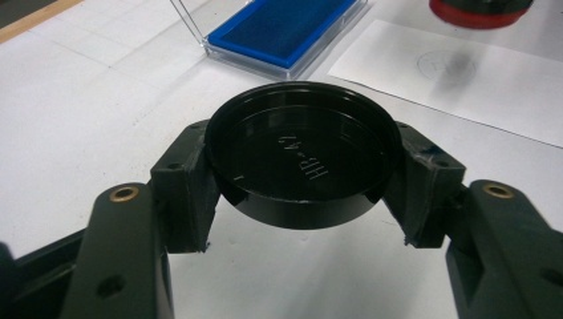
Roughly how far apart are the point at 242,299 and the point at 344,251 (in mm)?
53

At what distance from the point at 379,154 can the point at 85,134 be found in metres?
0.206

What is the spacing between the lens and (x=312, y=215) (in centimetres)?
7.8

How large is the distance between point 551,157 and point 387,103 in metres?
0.094

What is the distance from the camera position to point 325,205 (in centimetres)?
7.6

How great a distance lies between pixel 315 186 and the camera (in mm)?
97

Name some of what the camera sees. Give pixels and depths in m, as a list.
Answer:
- round black cap (302, 156): 0.108 m

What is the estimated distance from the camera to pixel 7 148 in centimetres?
20.8

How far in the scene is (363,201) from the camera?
0.269 feet

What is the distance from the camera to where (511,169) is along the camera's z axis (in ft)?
0.515

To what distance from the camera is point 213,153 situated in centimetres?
9.4

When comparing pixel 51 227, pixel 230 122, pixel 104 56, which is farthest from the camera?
pixel 104 56

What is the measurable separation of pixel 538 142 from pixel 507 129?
16 mm

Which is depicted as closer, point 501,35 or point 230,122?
point 230,122

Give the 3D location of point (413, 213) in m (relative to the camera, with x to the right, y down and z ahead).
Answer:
(0.039, 0.016, 0.085)

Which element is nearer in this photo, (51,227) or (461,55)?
(51,227)

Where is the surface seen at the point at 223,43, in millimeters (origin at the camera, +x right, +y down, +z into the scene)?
(-47, -94, 232)

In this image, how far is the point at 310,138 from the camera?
11.6cm
